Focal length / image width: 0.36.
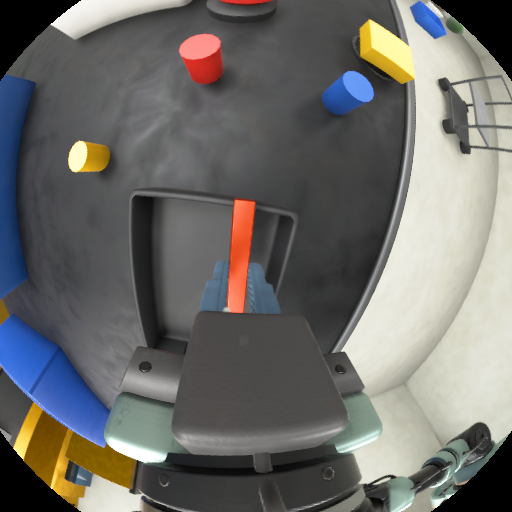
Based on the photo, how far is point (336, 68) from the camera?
0.16 meters

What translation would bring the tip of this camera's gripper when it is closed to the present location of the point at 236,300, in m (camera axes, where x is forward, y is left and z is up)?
(0.008, 0.003, -0.030)

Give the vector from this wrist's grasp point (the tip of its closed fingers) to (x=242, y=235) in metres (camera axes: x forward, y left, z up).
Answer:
(-0.015, -0.005, 0.030)

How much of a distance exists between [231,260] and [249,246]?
0.065 ft

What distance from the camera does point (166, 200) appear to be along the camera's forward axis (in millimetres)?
210

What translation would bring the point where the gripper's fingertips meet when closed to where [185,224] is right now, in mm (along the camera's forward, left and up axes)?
(57, 74, 53)

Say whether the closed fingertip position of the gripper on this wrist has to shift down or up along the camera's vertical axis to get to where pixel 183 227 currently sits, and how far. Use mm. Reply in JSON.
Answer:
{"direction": "up", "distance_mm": 49}

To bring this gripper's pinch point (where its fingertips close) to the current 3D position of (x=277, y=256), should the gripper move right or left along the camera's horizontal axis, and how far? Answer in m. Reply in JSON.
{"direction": "right", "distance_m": 0.041}

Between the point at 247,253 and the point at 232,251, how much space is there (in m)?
0.01

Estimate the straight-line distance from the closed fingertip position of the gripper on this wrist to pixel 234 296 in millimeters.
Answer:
27

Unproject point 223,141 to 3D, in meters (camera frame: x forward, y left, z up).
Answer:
(0.196, 0.040, 0.140)

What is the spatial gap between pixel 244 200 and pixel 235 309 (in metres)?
0.10

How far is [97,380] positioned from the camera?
1.228ft

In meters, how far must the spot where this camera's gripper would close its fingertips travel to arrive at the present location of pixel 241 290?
0.02

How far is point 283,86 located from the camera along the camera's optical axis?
0.17 metres

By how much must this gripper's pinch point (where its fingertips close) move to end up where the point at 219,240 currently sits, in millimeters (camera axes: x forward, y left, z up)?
(69, 31, 33)

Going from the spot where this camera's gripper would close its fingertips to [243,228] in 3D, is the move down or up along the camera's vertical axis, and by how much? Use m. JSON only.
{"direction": "up", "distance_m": 0.035}

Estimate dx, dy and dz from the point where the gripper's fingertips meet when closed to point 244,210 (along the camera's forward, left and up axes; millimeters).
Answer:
(-22, -7, 49)

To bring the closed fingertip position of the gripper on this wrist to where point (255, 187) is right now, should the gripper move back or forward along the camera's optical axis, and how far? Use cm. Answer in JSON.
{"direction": "forward", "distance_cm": 5.4}

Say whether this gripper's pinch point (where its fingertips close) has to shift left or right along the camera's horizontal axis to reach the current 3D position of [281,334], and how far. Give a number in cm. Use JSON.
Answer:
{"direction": "right", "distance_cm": 2.2}
